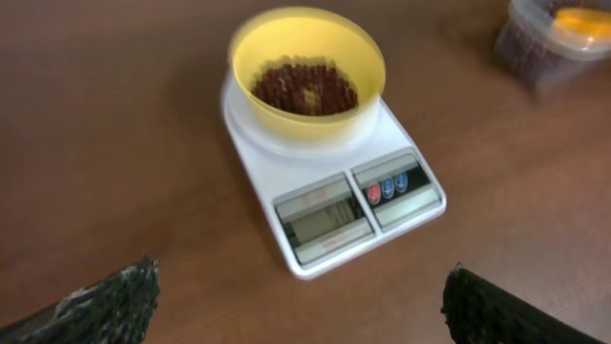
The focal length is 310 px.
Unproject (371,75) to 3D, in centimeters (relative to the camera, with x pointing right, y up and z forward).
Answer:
(5.6, 8.3, 26.3)

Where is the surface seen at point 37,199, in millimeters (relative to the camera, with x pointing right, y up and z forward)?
(-216, -21, 247)

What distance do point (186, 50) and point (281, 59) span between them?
0.13m

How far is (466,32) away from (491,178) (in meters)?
0.24

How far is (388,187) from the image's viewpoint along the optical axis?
0.884 ft

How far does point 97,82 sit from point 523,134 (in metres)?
0.46

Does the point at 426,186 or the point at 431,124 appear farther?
the point at 431,124

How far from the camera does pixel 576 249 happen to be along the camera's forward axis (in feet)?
0.93

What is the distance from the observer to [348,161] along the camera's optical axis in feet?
0.90

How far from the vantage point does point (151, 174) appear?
0.27m

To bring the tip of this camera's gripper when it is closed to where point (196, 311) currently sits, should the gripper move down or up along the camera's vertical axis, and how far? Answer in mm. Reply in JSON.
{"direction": "down", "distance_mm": 66}

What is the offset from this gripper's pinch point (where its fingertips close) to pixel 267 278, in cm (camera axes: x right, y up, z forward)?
(-2.9, -4.8, 14.3)

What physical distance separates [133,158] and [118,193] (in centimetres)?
3.5

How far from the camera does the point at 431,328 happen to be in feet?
0.77

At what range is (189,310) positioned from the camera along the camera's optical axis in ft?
0.72

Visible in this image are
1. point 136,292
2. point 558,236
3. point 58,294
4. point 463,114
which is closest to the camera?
point 136,292

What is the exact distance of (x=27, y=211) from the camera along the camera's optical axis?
241 millimetres

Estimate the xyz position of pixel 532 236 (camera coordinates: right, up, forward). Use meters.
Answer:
(0.210, -0.059, 0.285)

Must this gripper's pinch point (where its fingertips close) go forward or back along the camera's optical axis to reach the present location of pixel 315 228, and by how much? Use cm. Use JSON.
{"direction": "forward", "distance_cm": 14.9}

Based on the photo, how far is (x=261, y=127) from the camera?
0.25 metres

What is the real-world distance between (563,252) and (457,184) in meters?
0.11

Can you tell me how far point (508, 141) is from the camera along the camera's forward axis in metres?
0.34

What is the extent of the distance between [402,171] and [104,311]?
24.9 cm

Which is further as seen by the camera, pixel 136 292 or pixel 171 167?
pixel 171 167

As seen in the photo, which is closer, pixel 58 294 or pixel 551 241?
pixel 58 294

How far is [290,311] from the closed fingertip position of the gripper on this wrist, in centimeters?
15.1

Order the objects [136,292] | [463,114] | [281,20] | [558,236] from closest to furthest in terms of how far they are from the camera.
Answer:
[136,292], [281,20], [558,236], [463,114]
